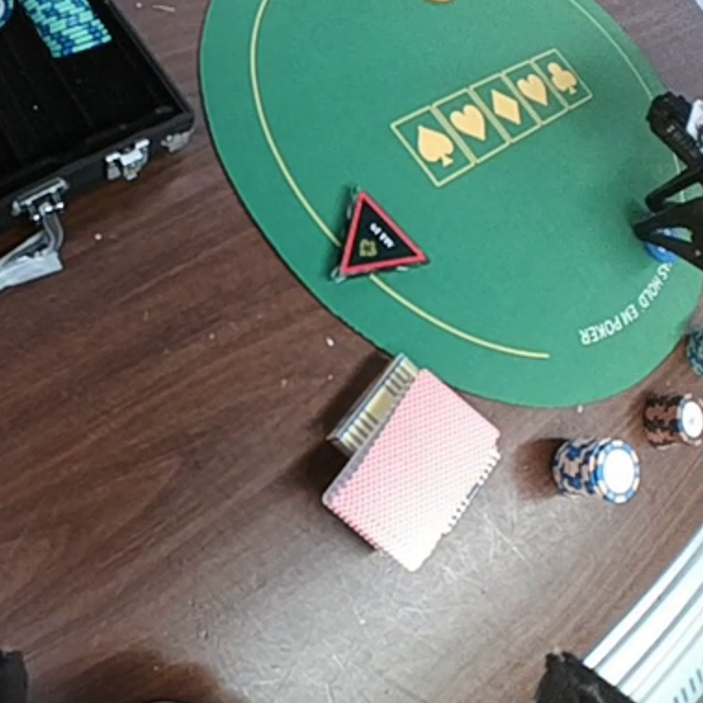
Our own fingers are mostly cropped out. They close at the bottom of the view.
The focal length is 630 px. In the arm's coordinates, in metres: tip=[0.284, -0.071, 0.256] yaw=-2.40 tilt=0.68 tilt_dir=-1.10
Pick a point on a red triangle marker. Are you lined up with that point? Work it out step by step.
Red triangle marker: pixel (375, 243)
Where the gripper would land if it went straight down: (180, 567)
Offset right in the image ≈ 0.115 m
Offset up in the image ≈ 0.195 m
Image right, in the arm's axes = (cos(yaw), sin(yaw)) = (cos(-2.40), sin(-2.40)) = (-0.737, -0.675)
Image up, in the arm's axes = (-sin(yaw), cos(yaw)) = (0.675, -0.737)
Move = offset right × image right + offset up × image up = 0.115 × (-0.737, -0.675) + 0.195 × (0.675, -0.737) = (0.047, -0.221) m
Goal = tip + move = (0.284, -0.071) + (0.047, -0.221) = (0.331, -0.292) m
Length of the move = √(0.047² + (-0.221)²) = 0.226 m
Lined up (within 0.02 m)? 0.226 ≥ 0.02, so no
